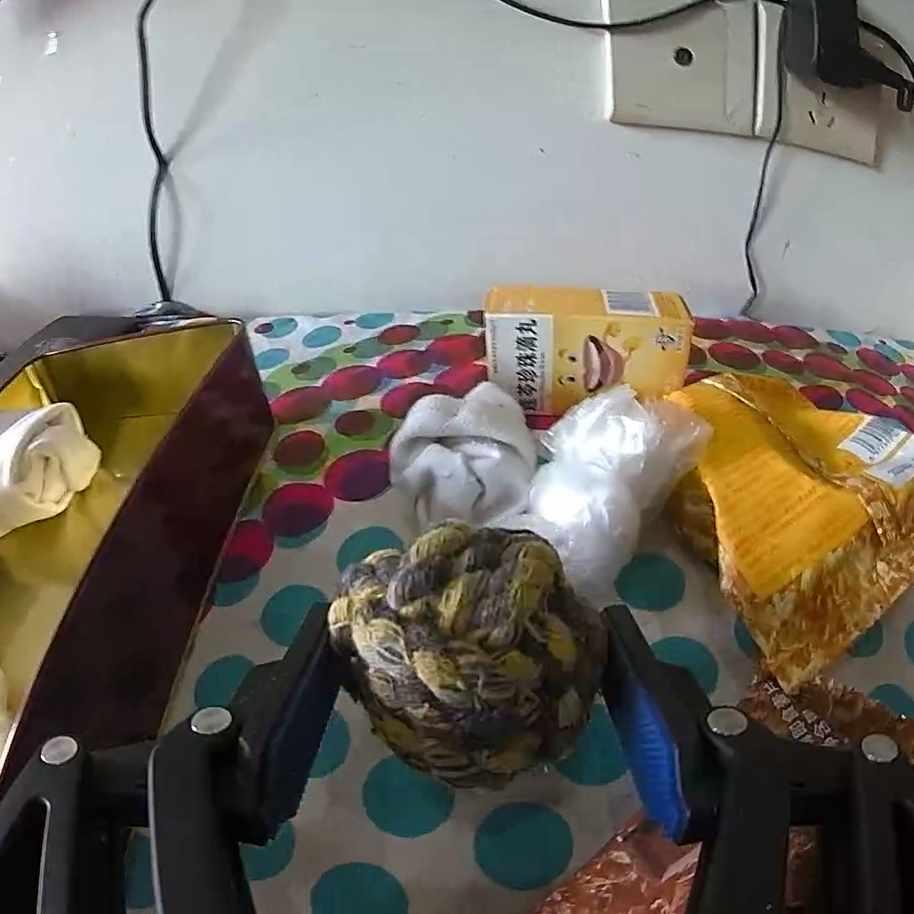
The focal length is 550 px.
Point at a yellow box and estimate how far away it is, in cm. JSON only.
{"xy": [585, 348], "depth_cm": 21.6}
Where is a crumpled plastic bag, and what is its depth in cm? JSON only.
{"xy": [612, 477], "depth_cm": 15.1}
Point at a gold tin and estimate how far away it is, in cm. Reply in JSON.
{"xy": [167, 548], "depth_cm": 15.4}
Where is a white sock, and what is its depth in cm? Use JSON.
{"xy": [465, 450], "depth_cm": 18.0}
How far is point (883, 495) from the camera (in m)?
0.13
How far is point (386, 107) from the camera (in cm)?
25.6
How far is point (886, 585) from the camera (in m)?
0.12
